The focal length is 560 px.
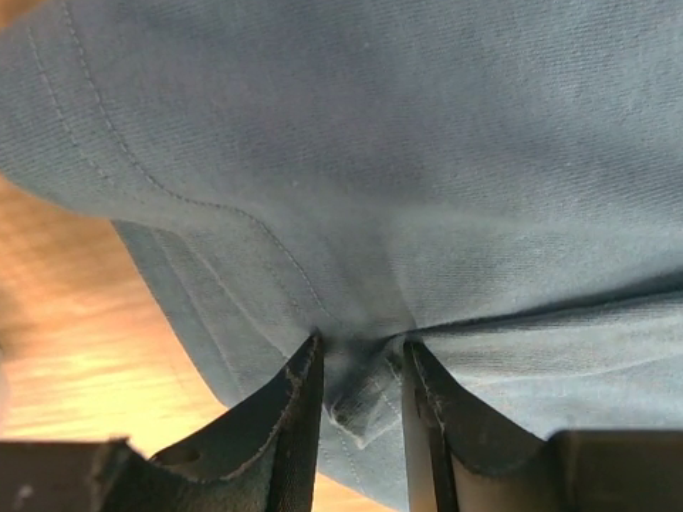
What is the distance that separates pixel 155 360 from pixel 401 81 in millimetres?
114

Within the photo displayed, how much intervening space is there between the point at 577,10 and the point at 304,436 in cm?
8.9

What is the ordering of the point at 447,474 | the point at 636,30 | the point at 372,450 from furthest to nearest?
the point at 372,450 → the point at 636,30 → the point at 447,474

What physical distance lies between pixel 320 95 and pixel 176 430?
13.8cm

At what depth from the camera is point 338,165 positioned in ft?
0.38

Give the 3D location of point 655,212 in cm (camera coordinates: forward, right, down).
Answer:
(11.4, 6.7, -0.9)

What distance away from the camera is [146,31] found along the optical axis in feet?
0.34

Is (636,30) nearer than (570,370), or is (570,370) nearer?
(636,30)

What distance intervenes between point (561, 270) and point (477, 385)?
0.05m

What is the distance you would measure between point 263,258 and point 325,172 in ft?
0.10

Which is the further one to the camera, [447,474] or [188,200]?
[188,200]

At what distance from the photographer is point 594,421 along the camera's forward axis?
0.541 ft

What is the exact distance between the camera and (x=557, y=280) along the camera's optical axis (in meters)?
0.13

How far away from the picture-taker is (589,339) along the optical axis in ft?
0.46

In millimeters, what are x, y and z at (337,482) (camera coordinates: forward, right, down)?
(202, -2, 84)

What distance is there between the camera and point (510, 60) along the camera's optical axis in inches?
3.97

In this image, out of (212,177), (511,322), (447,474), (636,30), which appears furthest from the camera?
(511,322)

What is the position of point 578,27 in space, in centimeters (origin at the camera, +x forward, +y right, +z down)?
(9.6, 4.1, -4.0)

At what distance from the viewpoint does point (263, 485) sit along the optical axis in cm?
6.4

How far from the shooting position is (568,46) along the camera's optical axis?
0.10 m

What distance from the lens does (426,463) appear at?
8.3 cm

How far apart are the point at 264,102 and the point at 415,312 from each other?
0.07 metres

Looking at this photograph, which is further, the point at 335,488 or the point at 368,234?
the point at 335,488
